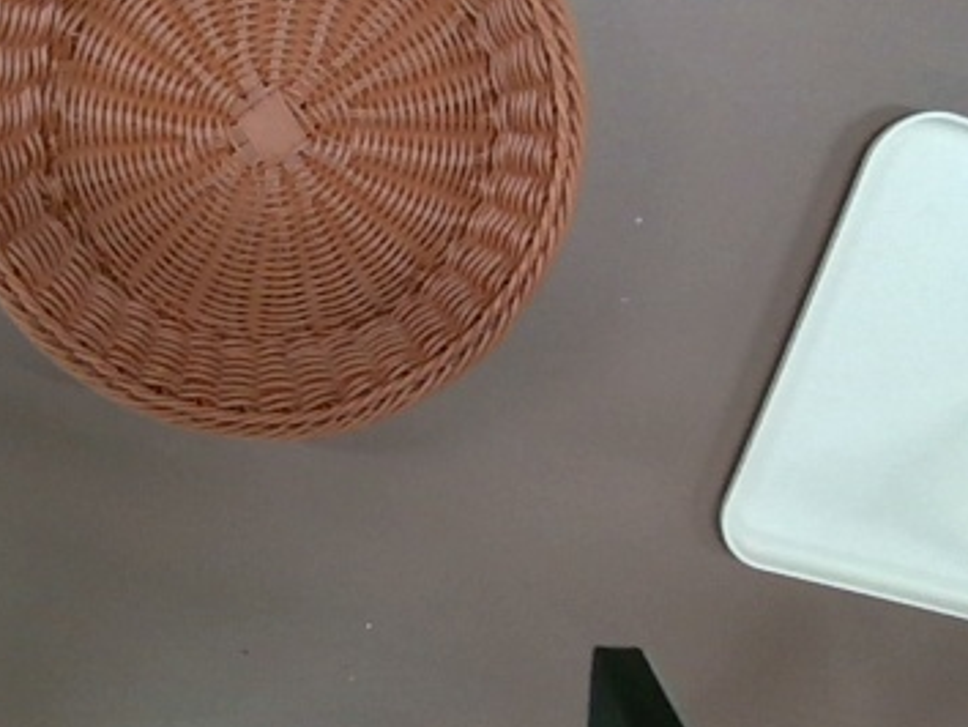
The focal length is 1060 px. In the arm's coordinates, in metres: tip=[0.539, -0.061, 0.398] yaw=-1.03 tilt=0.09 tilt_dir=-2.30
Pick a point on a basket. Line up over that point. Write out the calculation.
Basket: at (263, 132)
Going straight down, the gripper lands at: (315, 237)
Gap right in the image ≈ -0.024 m
Gap up in the image ≈ 0.052 m
Image right, in the arm's axes = (cos(yaw), sin(yaw)) = (cos(-1.03), sin(-1.03)) = (0.515, -0.857)
Image up, in the arm's axes = (-sin(yaw), cos(yaw)) = (0.857, 0.515)
Move = gap right × image right + gap up × image up = -0.024 × (0.515, -0.857) + 0.052 × (0.857, 0.515) = (0.032, 0.047) m
New position = tip + move = (0.539, -0.061) + (0.032, 0.047) = (0.571, -0.014) m
Distance to move = √(0.032² + 0.047²) = 0.057 m
Already lined up (within 0.02 m)? 0.057 ≥ 0.02, so no
